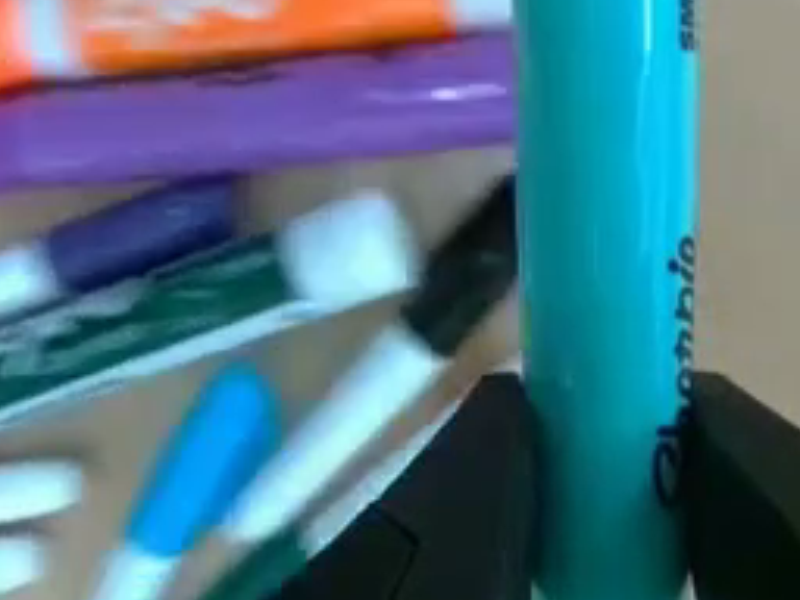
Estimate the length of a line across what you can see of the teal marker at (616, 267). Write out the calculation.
Actual size ≈ 1.6 cm
Opposite edges: (520, 267), (692, 267)
Apparent size = 692 - 520 = 172 px
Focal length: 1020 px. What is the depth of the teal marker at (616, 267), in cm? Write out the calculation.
Distance = focal length · actual size / apparent size = 1020 · 1.6 / 172 = 9.5 cm
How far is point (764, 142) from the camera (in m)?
0.17
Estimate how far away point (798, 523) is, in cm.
7.2
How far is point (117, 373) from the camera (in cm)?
17.4
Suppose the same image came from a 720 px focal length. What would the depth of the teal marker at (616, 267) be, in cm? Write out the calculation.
Distance = focal length · actual size / apparent size = 720 · 1.6 / 172 = 6.7 cm
